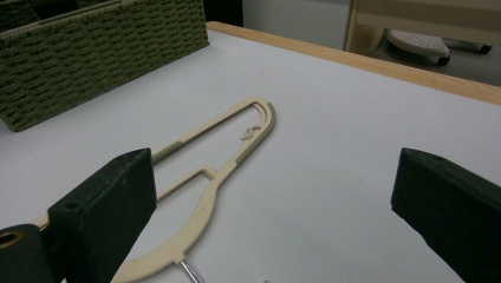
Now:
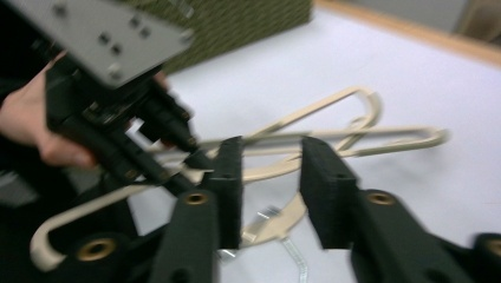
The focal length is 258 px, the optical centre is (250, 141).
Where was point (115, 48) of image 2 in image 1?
out of view
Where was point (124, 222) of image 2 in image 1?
out of view
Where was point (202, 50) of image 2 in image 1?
[96, 81]
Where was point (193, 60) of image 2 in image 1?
[87, 93]
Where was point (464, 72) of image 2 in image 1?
[339, 74]
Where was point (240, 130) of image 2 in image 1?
hidden
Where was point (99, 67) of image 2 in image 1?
out of view
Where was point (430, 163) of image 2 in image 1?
[317, 155]
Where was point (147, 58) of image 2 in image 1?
out of view
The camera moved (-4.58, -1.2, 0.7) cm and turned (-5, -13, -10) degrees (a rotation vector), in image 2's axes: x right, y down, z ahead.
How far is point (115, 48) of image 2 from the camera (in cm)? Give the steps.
Match in image 1: out of view, so can't triangulate
Depth ≈ 13.9 cm
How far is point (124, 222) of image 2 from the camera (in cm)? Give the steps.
Match in image 1: out of view, so can't triangulate
Depth ≈ 24.6 cm
